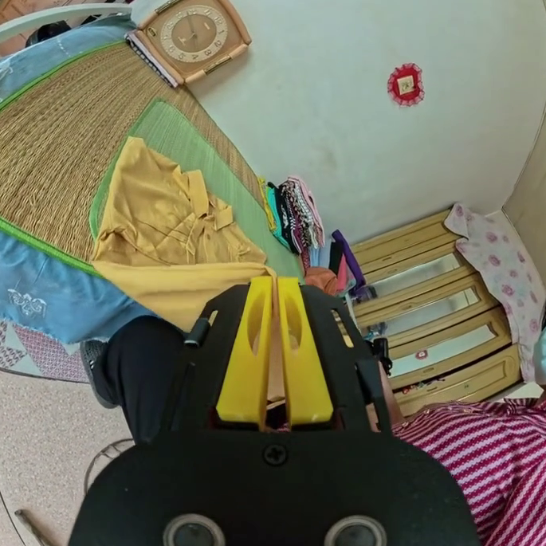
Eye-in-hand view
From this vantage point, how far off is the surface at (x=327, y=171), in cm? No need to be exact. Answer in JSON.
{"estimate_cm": 142}

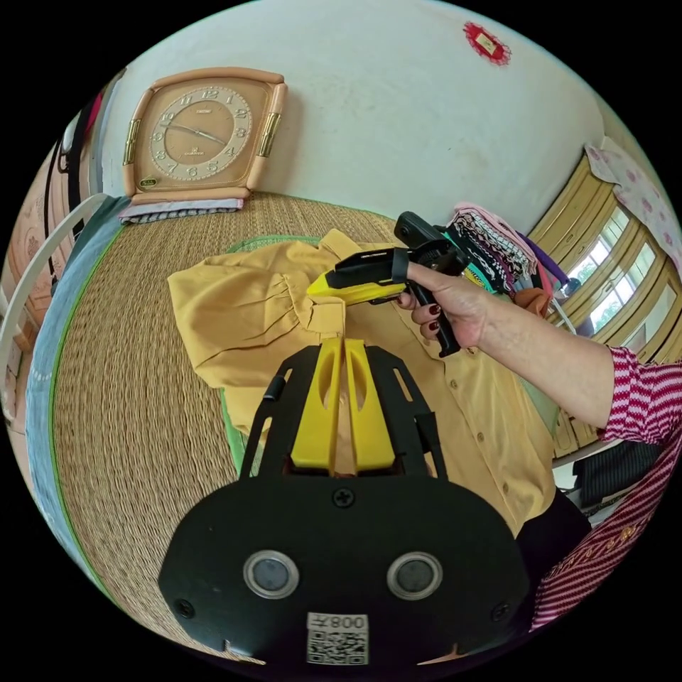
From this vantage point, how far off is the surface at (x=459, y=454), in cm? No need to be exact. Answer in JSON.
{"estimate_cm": 24}

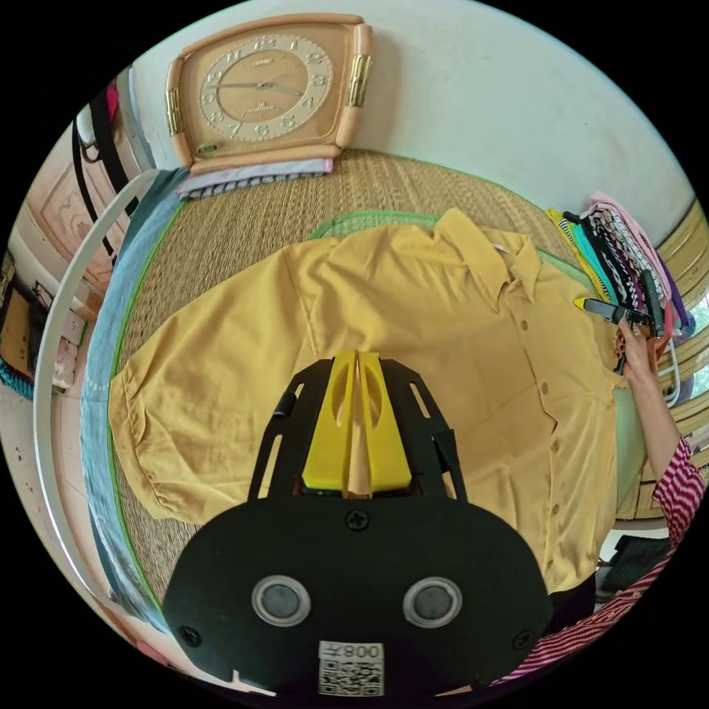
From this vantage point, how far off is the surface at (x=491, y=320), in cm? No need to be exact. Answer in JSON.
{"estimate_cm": 25}

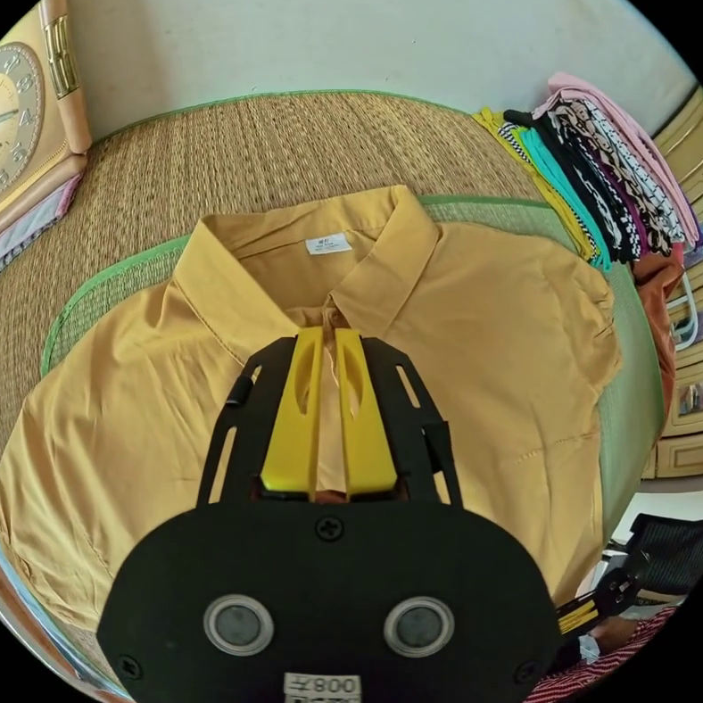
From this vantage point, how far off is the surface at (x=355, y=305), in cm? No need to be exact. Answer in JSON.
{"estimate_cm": 20}

